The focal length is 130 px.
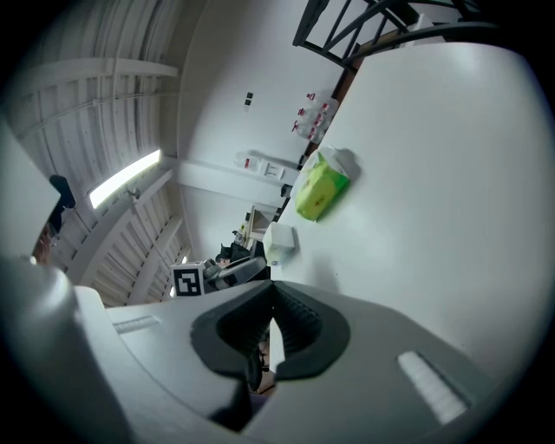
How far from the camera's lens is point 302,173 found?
0.316m

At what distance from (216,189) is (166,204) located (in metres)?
1.610

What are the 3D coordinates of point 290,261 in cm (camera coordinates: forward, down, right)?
(40.1, 13.5, 4.8)

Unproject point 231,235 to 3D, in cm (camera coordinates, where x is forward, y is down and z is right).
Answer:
(376.4, 49.6, -133.0)

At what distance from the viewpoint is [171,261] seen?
329.2 centimetres

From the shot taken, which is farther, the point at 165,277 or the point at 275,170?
the point at 165,277

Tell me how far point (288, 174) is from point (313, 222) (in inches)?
83.25

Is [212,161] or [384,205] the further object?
[212,161]

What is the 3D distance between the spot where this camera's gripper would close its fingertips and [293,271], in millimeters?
286

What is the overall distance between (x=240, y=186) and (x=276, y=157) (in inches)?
36.34

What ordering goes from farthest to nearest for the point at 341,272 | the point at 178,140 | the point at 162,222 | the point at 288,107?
the point at 162,222 > the point at 178,140 > the point at 288,107 > the point at 341,272

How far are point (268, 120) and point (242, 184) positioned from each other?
130.4 centimetres

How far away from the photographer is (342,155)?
268 mm

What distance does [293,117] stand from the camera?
6.343 ft

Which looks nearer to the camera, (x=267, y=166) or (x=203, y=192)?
(x=267, y=166)

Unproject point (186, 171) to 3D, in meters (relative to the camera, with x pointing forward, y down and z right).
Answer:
(2.371, -1.007, -1.880)

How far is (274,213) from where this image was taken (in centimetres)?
336.0

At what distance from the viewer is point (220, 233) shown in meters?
3.722

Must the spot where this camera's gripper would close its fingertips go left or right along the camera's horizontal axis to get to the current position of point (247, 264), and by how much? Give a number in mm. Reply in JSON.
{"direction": "left", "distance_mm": 45}

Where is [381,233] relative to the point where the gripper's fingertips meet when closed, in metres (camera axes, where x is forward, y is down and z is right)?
(0.046, -0.032, 0.154)

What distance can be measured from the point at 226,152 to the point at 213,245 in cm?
304.3

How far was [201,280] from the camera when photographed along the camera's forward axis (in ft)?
0.672

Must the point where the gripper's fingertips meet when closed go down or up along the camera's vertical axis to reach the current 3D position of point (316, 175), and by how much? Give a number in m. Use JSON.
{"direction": "up", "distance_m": 0.140}

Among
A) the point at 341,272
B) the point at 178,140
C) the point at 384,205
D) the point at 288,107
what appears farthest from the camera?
the point at 178,140

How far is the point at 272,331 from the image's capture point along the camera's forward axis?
0.379 meters

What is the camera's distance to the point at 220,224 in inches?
137.58

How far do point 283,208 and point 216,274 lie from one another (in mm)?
2805
